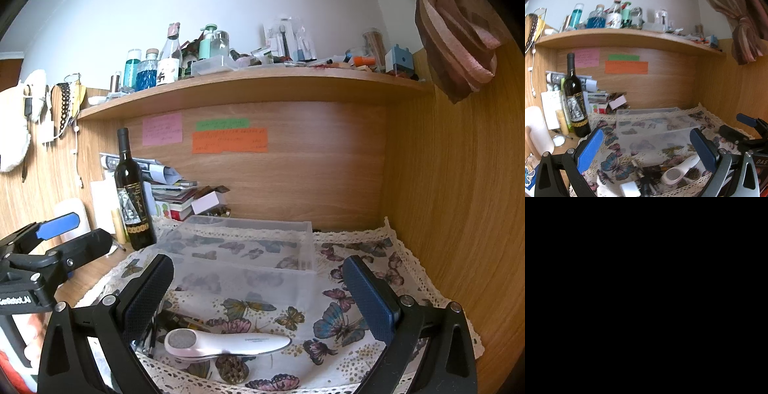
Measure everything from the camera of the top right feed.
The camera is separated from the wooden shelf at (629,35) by 249 millimetres.
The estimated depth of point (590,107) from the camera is 354 millimetres.
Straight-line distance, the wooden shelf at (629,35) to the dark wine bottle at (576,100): 246 millimetres.
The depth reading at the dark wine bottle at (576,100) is 265 millimetres.
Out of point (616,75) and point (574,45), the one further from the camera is point (616,75).
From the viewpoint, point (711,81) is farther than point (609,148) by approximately 188 millimetres.
